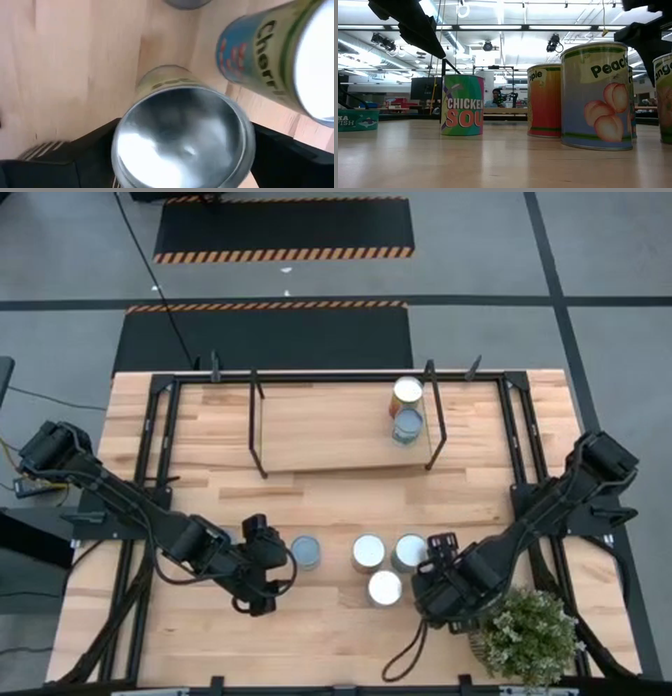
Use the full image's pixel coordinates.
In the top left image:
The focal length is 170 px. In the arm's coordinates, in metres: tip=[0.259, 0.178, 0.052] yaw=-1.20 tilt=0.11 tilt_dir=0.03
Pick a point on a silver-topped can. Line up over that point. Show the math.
Silver-topped can: at (182, 138)
Where the gripper would land: (182, 124)
Offset right in the image ≈ -0.002 m
Offset up in the image ≈ 0.002 m
Image right, in the arm's axes = (cos(yaw), sin(yaw)) = (cos(-1.20), sin(-1.20)) = (0.362, -0.932)
Image up, in the arm's axes = (-sin(yaw), cos(yaw)) = (0.932, 0.362)
Move = offset right × image right + offset up × image up = -0.002 × (0.362, -0.932) + 0.002 × (0.932, 0.362) = (0.001, 0.003) m
Goal = tip + move = (0.259, 0.178) + (0.001, 0.003) = (0.260, 0.181) m
Length of the move = √(0.001² + 0.003²) = 0.003 m
Already lined up (within 0.02 m)? 0.003 < 0.02, so yes
